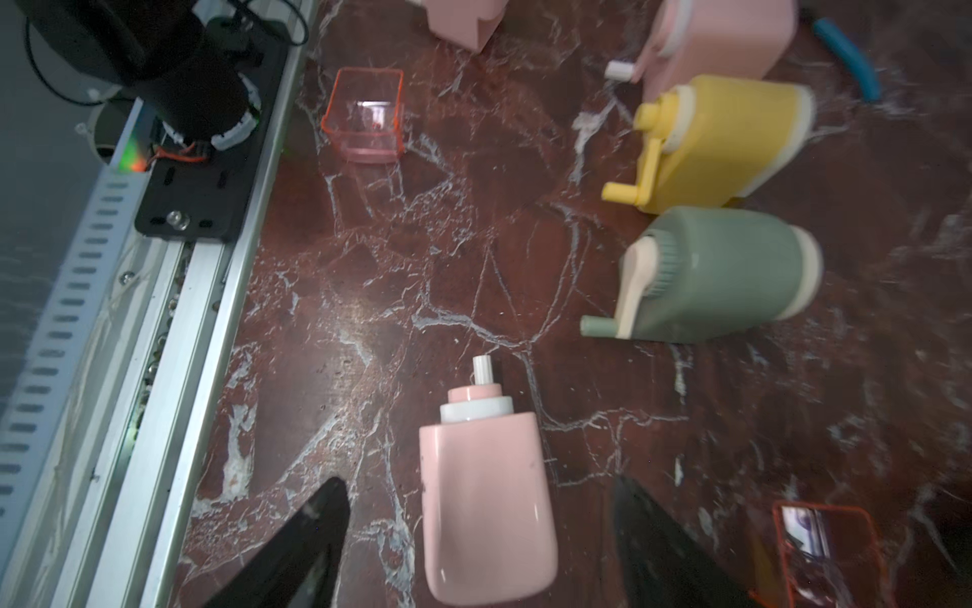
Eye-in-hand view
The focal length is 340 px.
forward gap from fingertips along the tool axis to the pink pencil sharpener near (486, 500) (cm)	2.7
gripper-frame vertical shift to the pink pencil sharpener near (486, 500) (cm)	down 4.1
